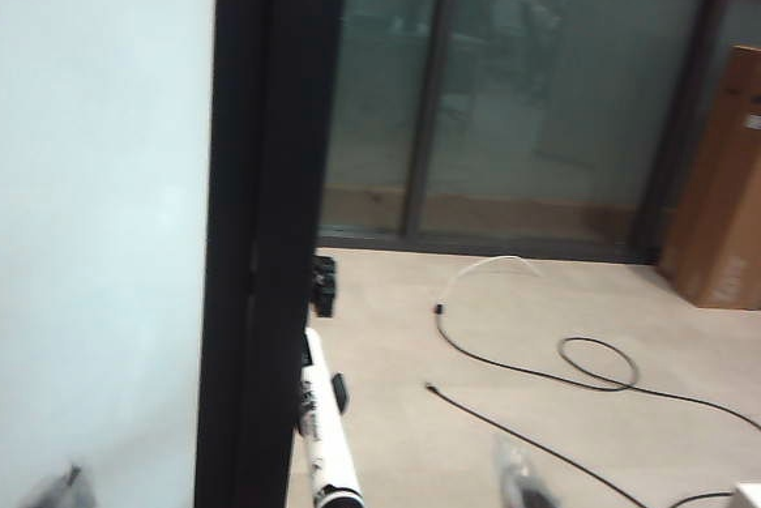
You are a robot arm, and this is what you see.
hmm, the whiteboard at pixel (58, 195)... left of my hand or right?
left
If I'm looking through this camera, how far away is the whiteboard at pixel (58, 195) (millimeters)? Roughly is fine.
189
